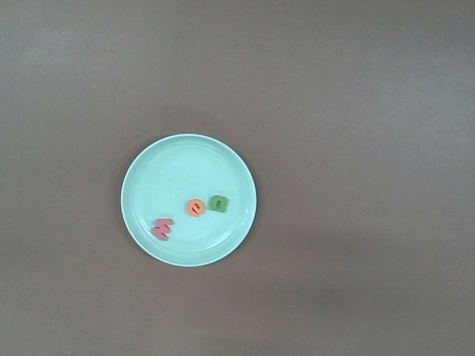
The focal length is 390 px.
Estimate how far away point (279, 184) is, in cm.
58.9
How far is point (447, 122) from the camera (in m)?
0.576
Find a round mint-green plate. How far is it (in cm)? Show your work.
Position in the image: (182, 168)
Opposite edges: (121, 200), (256, 200)
Size in pixels = 256 - 121 = 135 px
True size: about 19.8 cm
Distance from the camera = focal length * true size / size in pixels = 390 * 19.8 / 135 = 57.2 cm
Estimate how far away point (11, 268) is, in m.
0.604
